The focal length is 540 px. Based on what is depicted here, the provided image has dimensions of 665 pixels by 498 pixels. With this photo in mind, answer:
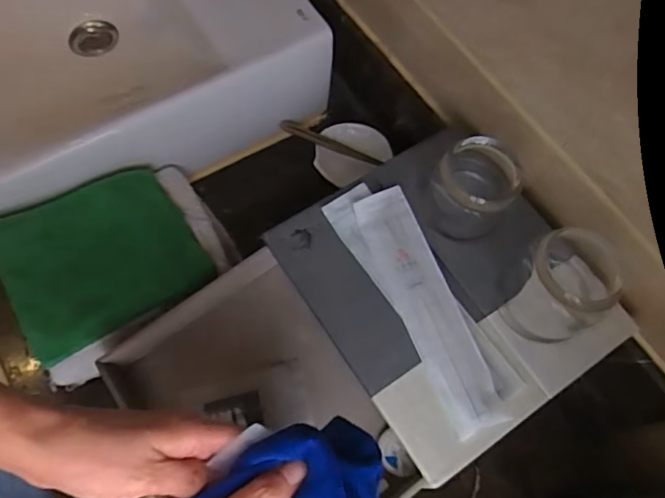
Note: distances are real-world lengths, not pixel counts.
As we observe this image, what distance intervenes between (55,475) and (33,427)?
27 mm

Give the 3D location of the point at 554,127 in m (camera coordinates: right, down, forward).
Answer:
(0.189, -0.104, 0.456)

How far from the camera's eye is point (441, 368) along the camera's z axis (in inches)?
17.21

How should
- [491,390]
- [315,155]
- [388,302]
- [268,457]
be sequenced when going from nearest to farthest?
[268,457], [491,390], [388,302], [315,155]

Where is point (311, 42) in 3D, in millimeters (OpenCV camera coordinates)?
(-23, -230, 599)

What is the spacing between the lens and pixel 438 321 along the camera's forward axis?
0.441 meters

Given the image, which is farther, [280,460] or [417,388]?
[417,388]

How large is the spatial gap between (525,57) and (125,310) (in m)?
0.417

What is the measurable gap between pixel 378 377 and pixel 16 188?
1.265 feet

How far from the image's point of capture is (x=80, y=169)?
1.797 ft

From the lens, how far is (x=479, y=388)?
42.4 centimetres

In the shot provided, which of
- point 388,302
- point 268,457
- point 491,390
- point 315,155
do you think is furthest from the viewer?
point 315,155

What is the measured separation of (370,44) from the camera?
25.56 inches

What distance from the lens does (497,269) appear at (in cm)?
48.0

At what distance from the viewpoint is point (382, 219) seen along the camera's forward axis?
0.487 metres

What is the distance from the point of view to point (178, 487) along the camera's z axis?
0.291 m

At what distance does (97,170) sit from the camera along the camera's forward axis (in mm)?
562

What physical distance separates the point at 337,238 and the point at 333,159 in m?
0.204

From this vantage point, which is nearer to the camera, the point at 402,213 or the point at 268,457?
the point at 268,457

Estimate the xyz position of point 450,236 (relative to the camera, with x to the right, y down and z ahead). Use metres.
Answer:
(0.108, -0.012, 0.490)

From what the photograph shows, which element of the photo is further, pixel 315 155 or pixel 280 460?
pixel 315 155

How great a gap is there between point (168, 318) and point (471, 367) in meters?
0.263

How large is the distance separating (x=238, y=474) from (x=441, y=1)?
0.450m
